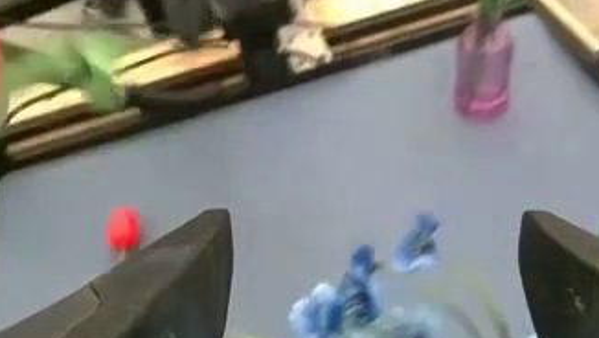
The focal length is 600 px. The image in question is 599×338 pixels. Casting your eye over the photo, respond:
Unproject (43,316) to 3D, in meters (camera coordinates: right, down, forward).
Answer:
(-0.028, 0.016, 0.068)

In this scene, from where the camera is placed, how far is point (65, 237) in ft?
2.258

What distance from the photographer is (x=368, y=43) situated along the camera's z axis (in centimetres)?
79.5

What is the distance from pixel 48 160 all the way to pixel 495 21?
0.572m

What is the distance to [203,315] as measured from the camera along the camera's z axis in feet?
0.291

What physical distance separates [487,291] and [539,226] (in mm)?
485

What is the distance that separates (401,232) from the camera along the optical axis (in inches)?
24.05

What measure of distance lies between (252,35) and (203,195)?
0.205 metres

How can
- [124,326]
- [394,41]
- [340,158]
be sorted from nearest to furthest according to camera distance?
1. [124,326]
2. [340,158]
3. [394,41]

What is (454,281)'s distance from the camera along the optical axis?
0.563m

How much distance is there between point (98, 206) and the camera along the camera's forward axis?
2.332ft

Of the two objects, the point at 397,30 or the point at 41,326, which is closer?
the point at 41,326

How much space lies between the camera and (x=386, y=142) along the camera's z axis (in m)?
0.694

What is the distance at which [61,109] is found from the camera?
0.814m

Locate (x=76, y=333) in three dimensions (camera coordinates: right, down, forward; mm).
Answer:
(-23, 17, 64)

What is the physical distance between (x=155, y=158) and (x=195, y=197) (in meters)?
0.091

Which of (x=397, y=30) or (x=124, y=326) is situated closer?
(x=124, y=326)

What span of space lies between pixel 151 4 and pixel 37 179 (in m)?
0.409

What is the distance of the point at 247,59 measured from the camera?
2.474ft

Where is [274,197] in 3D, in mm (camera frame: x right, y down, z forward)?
(-27, 31, 671)

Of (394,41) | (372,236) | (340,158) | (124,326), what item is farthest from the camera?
(394,41)

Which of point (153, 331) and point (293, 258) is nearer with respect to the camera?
point (153, 331)

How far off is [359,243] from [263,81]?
270 mm
